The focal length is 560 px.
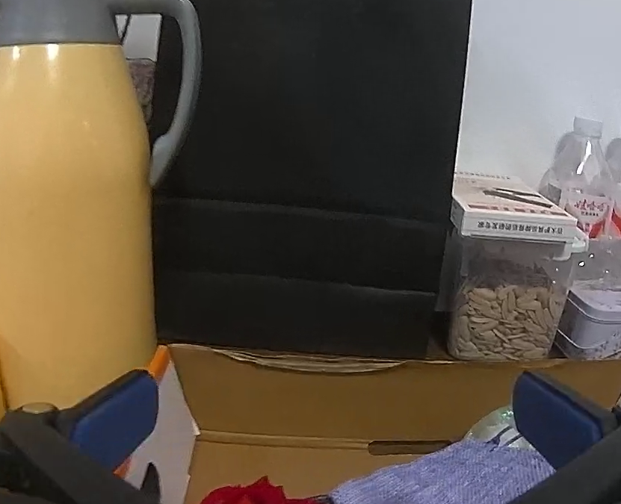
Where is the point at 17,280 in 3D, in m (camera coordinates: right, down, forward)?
(-0.182, 0.018, 0.313)

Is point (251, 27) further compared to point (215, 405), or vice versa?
point (251, 27)

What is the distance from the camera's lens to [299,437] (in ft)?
1.17

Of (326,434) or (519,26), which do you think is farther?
(519,26)

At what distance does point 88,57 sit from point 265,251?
0.22 m

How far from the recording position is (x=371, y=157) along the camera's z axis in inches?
17.50

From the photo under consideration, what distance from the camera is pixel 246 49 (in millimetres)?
430

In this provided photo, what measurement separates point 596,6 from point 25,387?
634 mm

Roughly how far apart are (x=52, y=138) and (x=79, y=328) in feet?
0.40

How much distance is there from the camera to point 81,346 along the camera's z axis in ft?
1.11

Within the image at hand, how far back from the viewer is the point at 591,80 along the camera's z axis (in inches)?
20.73

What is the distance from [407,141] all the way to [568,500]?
0.39 meters

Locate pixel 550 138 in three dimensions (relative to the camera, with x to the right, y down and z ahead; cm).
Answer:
(25.5, -12.1, 54.8)

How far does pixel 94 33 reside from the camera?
312 mm

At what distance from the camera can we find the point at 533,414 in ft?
0.41

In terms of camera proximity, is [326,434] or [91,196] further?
[326,434]

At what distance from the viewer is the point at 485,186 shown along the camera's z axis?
503 millimetres

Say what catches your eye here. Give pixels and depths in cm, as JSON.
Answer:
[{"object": "yellow jug", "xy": [64, 216], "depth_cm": 31.3}]
